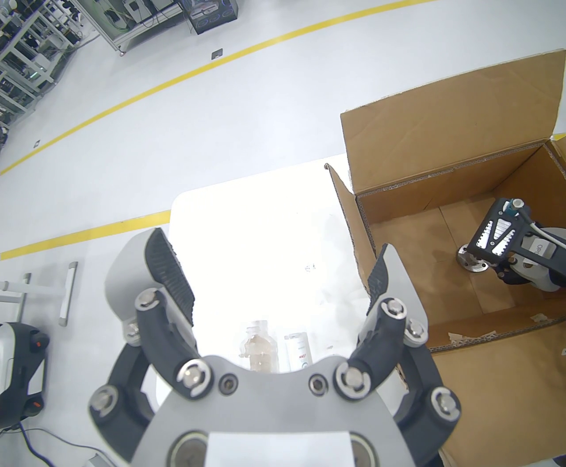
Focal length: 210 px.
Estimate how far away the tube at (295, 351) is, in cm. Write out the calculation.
Actual span ≈ 4.7 cm
Endpoints: (286, 353), (309, 349)
Span in the image = √((309 - 286)² + (353 - 349)²) = 23 px
Depth = focal length × actual span / span in the image = 210 × 4.7 / 23 = 42.9 cm
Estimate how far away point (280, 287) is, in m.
0.489
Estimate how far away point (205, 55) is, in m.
1.918
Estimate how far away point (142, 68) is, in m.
2.211
